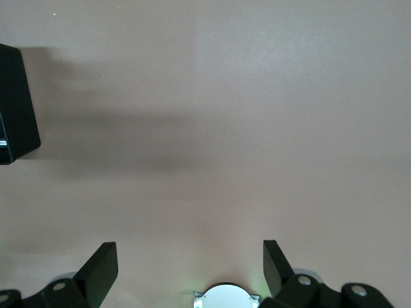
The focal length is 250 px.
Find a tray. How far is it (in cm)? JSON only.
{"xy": [16, 102], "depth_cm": 51.7}
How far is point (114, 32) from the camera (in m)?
0.515
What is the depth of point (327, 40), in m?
0.500
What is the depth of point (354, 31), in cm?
49.2
